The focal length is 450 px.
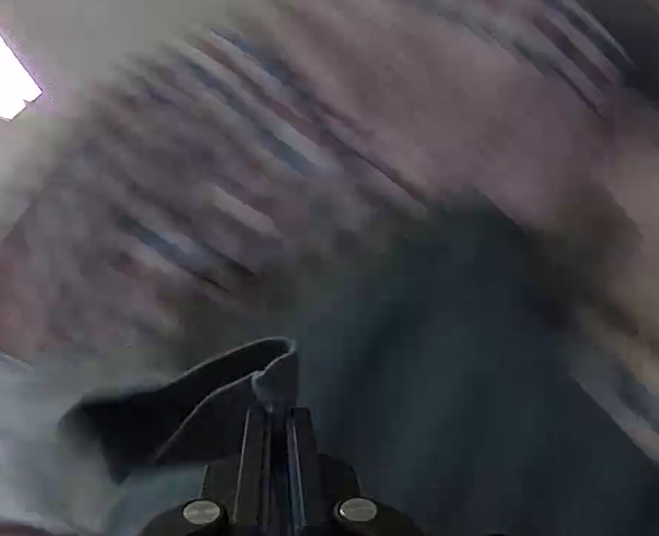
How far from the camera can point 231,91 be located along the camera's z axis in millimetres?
672

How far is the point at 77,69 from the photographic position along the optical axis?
863mm

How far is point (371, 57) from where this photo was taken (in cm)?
58.8

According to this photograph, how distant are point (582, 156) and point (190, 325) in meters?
0.493

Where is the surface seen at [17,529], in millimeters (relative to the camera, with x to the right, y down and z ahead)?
(-372, 314, 383)

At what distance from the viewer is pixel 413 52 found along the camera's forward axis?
550 millimetres

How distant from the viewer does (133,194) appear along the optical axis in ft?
1.957

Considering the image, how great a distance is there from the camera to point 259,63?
677 mm

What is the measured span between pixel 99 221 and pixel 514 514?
0.597m

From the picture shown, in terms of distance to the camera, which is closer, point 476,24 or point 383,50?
point 476,24

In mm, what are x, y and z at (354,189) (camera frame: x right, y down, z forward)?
(31, -94, 536)

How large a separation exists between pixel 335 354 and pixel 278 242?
0.736 ft

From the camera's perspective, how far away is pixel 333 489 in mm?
87

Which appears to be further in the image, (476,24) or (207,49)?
(207,49)

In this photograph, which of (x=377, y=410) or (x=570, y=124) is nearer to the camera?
(x=377, y=410)

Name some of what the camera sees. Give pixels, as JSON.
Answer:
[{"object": "dark blue garment", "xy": [210, 412]}]

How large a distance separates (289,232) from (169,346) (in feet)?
0.618

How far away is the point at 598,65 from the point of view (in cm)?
45.4
